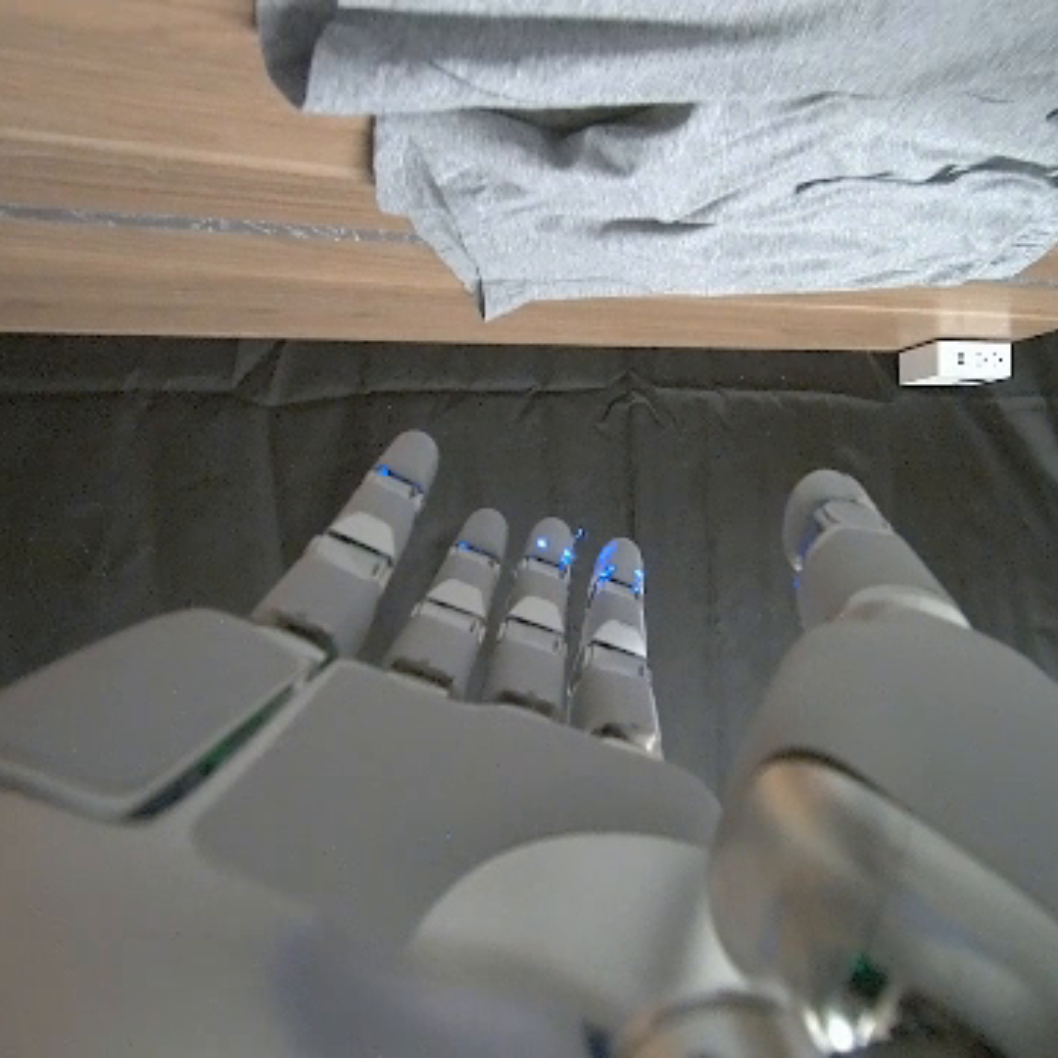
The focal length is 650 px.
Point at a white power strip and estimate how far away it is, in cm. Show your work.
Location: (956, 362)
Endpoints: (900, 361), (1009, 361)
Apparent size = 1009 − 900 = 109 px
Physical size ≈ 16.2 cm
Distance from the camera = focal length × physical size ÷ apparent size = 650 × 16.2 ÷ 109 = 96.6 cm
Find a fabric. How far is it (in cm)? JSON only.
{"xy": [27, 489], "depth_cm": 61.2}
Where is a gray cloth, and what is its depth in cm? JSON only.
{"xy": [636, 145], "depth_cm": 30.9}
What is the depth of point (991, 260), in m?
0.517
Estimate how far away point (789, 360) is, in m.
0.875
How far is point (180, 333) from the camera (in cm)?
61.6
